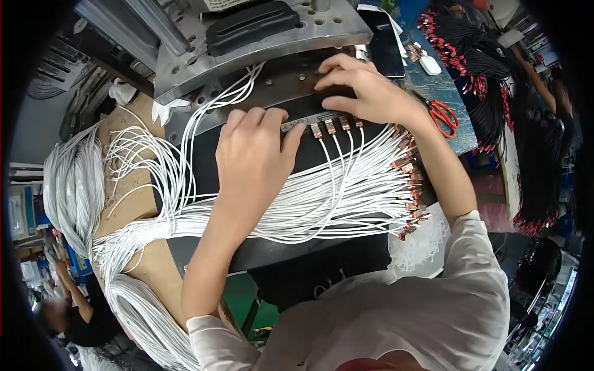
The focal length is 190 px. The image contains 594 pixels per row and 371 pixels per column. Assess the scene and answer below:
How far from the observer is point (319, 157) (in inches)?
11.67

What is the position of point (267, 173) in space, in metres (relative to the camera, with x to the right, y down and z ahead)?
(-0.032, -0.019, 0.190)

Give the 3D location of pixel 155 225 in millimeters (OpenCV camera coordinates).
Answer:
(-264, 60, 272)

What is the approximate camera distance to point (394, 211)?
0.296 metres

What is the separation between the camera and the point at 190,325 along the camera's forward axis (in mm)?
213

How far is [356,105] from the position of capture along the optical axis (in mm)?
229

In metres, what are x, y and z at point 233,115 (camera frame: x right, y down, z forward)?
(-0.075, -0.089, 0.198)

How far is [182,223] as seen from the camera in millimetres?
270

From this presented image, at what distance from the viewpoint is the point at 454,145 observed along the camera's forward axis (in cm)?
30.0

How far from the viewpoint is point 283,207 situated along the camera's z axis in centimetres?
28.5

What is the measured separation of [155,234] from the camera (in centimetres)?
27.2

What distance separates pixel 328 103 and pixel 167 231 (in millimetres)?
331

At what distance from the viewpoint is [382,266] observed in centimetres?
47.7
